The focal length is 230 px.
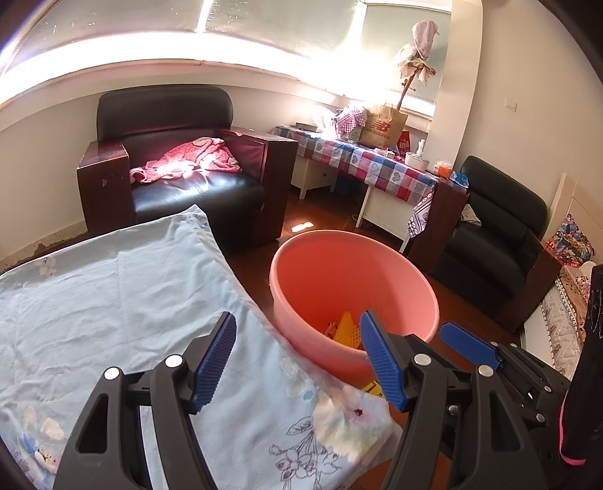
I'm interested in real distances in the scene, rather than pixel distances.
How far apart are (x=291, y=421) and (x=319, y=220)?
57.56 inches

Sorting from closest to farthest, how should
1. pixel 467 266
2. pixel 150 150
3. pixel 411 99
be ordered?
1. pixel 150 150
2. pixel 467 266
3. pixel 411 99

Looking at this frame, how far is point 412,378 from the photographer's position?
0.228ft

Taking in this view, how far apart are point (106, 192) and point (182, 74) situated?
3.059 feet

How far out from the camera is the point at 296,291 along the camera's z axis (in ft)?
1.136

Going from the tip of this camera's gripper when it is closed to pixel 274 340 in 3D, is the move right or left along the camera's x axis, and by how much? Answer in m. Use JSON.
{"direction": "left", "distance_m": 0.024}

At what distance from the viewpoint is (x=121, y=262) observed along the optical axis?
0.881ft

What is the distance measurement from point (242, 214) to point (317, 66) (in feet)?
5.244

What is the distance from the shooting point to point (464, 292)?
1107 mm

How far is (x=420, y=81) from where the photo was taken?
1.323 meters

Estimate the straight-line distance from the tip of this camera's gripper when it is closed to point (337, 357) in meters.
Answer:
0.097

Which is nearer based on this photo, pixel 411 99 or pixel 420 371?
pixel 420 371

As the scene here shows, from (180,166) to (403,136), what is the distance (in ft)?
5.652

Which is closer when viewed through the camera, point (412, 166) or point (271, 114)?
point (412, 166)

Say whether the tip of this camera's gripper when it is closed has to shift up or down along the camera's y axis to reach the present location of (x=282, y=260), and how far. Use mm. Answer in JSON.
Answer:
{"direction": "up", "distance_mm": 29}

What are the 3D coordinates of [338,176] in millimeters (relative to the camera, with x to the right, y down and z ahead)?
(359, -736, 2030)

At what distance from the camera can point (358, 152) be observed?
1333mm

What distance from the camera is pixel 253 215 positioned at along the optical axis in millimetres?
1009

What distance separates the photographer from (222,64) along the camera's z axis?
997 mm

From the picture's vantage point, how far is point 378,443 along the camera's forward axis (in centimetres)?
13.9

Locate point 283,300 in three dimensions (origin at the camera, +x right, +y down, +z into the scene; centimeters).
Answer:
(-1.5, 4.3, 22.4)

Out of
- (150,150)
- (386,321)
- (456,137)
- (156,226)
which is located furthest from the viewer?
(456,137)

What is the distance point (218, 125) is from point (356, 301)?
125.1 cm

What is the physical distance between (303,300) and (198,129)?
3.866ft

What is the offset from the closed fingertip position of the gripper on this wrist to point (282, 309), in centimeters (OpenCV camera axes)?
(-1.6, 1.7, 9.3)

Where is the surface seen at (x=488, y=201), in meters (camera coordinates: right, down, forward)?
(1.304, -0.376, 1.177)

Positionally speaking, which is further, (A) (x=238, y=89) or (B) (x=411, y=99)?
(B) (x=411, y=99)
